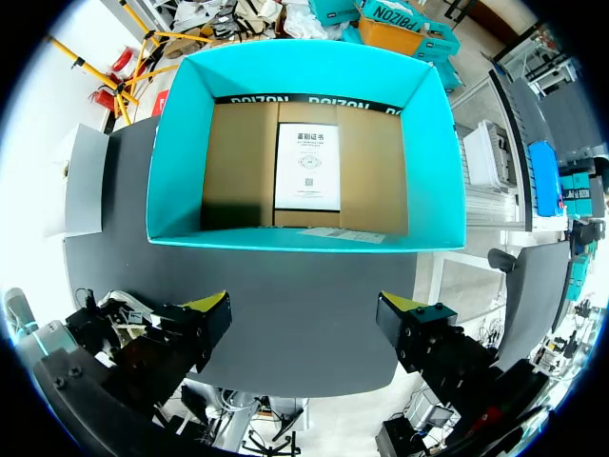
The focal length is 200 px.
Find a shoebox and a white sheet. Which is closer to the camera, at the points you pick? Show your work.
Shoebox: at (181, 162), depth ≈ 25.6 cm
White sheet: at (307, 167), depth ≈ 34.8 cm
Compare the depths: 25.6 < 34.8
Closer to the camera: shoebox
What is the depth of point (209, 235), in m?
0.246
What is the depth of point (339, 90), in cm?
30.0
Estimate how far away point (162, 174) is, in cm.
21.2
